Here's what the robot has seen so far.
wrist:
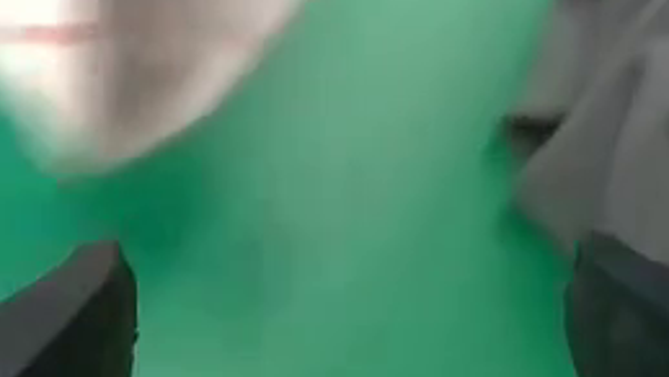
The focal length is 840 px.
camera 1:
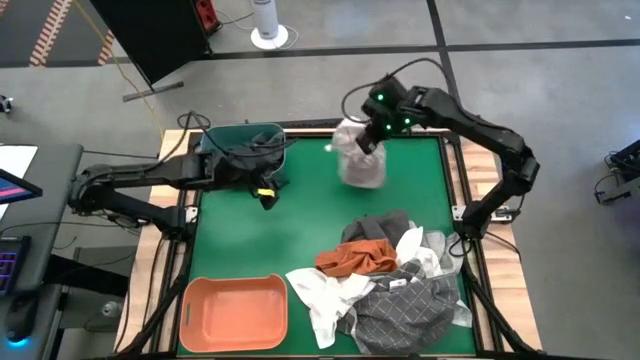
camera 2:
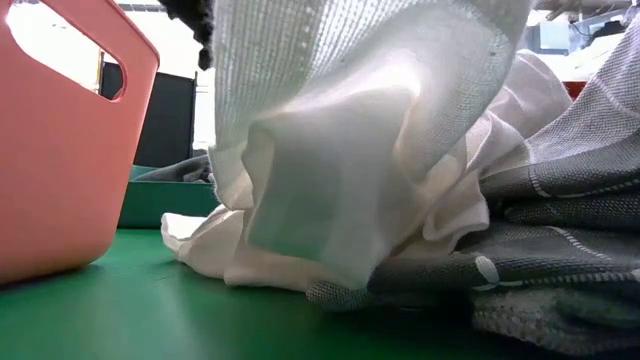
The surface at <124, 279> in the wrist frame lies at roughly 96 mm from the camera.
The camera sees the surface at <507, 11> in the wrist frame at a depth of 483 mm.
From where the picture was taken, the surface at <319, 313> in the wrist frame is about 368 mm away.
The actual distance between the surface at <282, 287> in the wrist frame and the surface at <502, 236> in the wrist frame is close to 108 mm.
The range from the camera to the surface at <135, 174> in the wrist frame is 389 mm.
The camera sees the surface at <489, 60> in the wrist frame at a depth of 461 mm.
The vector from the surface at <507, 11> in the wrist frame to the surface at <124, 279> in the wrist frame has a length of 422 mm.
